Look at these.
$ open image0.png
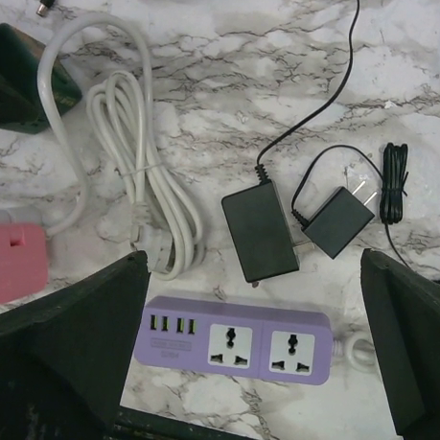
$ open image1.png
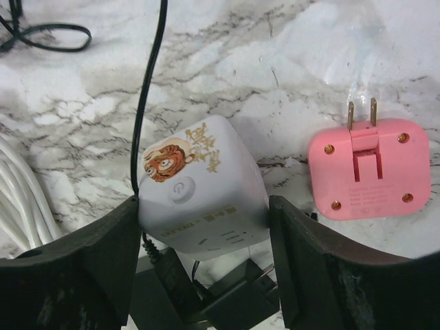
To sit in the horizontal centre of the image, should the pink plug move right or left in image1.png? Left
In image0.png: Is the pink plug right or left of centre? Left
